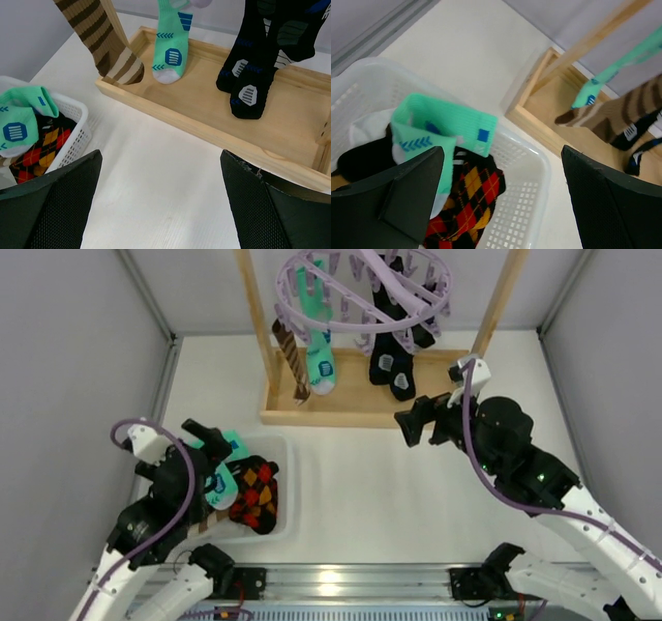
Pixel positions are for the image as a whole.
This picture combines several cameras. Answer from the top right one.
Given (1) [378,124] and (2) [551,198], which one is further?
(2) [551,198]

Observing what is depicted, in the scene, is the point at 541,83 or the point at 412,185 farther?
the point at 541,83

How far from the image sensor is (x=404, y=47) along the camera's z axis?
1.387 ft

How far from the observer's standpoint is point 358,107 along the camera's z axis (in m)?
0.304

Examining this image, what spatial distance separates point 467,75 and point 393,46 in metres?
0.162

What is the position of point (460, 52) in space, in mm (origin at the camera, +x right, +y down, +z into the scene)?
(-90, -169, 477)

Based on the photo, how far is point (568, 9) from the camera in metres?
0.570

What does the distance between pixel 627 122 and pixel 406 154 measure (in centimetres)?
31.9

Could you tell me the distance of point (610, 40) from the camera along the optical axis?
0.592 meters

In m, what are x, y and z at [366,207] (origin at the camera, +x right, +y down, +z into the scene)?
(-0.045, 0.028, 0.067)

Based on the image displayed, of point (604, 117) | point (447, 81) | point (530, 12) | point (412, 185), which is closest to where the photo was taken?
point (412, 185)

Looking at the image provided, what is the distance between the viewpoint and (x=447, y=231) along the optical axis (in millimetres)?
293

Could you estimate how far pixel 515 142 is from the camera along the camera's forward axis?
0.344 m

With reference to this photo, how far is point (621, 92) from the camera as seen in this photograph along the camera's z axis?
2.334 feet

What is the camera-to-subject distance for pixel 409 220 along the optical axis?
98mm

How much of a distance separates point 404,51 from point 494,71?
0.671ft

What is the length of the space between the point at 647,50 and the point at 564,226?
0.410 m
